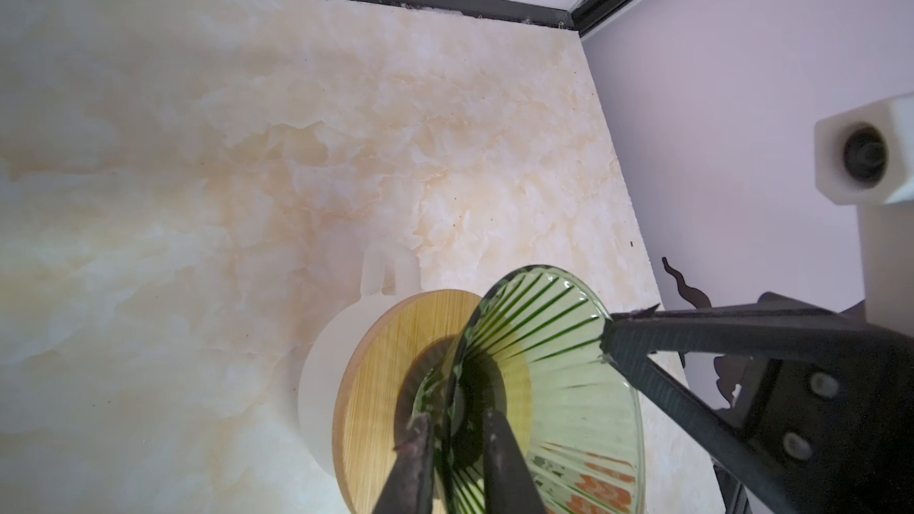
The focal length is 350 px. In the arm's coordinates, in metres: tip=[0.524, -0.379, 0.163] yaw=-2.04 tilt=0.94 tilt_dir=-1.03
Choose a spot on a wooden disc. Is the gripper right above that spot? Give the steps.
Wooden disc: at (379, 373)
Where the gripper would land: (379, 414)
Offset right in the image: about -0.001 m
Offset up in the image: about 0.014 m
Image right, in the arm's axes = (cos(yaw), sin(yaw)) = (cos(-2.04), sin(-2.04)) = (-0.452, -0.892)
Image up, in the arm's axes = (-sin(yaw), cos(yaw)) = (0.892, -0.452)
Move = offset right * image right + offset up * image up = -0.001 * (-0.452, -0.892) + 0.014 * (0.892, -0.452) = (0.013, -0.005) m
Goal = tip + move = (0.524, -0.379) + (0.013, -0.005) = (0.537, -0.384) m
Distance to move = sqrt(0.013^2 + (-0.005)^2) = 0.014 m
Lined up (within 0.02 m)? 0.014 < 0.02, so yes
